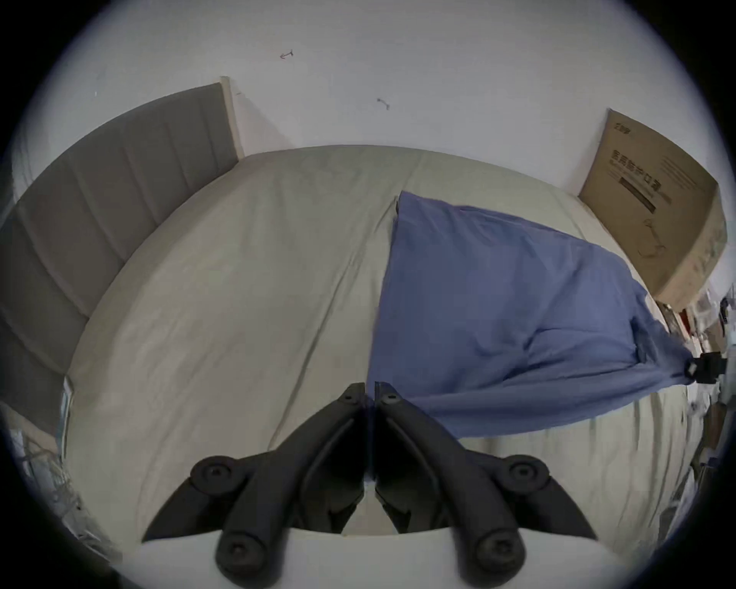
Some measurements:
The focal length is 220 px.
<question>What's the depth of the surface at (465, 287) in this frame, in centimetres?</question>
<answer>~24.5 centimeters</answer>
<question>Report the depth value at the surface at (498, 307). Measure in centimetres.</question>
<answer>~22.8 centimeters</answer>
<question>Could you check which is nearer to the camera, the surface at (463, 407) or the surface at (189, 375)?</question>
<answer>The surface at (463, 407)</answer>
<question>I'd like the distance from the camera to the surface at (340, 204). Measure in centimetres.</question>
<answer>~36.8 centimeters</answer>
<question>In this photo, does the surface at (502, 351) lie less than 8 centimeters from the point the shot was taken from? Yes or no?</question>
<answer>No</answer>
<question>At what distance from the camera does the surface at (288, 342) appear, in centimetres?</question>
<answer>~20.6 centimeters</answer>
